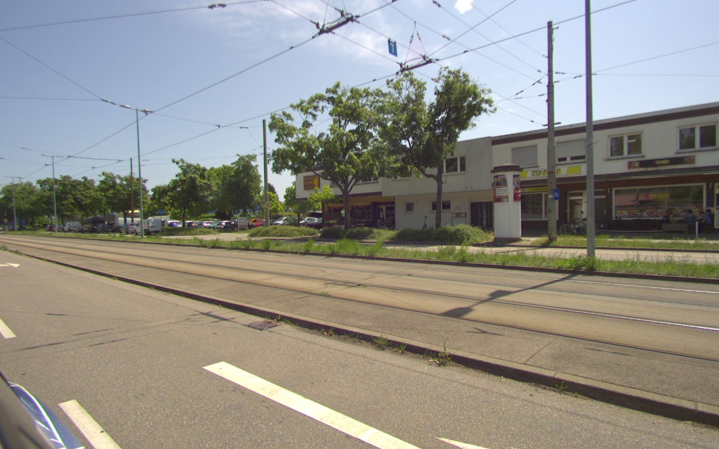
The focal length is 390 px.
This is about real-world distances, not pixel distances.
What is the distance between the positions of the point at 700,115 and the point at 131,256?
30.0m

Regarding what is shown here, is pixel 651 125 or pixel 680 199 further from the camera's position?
pixel 680 199

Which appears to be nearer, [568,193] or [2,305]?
[2,305]

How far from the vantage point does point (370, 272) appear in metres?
10.9

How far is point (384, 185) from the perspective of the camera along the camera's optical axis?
34601 millimetres

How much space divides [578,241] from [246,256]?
15958 mm

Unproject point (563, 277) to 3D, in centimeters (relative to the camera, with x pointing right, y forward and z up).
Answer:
(479, 918, -122)

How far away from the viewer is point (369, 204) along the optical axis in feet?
126

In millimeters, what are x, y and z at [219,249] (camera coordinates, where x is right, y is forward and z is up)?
(-7343, 20091, -1281)

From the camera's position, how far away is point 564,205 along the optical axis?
2728cm

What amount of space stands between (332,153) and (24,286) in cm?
1895

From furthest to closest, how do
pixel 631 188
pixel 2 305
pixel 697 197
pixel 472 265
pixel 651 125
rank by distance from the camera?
pixel 697 197 → pixel 631 188 → pixel 651 125 → pixel 472 265 → pixel 2 305

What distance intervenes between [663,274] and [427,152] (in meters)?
15.5

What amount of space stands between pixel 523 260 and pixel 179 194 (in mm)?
42799

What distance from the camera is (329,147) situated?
25582 mm

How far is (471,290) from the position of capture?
7.86 meters

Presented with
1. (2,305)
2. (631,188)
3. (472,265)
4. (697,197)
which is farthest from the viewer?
(697,197)

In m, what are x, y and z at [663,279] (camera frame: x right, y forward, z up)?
(6.50, 8.41, -1.14)

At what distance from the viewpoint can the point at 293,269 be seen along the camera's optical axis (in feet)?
38.7

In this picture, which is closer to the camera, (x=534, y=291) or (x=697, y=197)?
(x=534, y=291)

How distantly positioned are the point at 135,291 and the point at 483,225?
27.0m

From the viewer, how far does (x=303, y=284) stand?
8.93m

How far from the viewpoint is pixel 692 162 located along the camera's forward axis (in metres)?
21.2
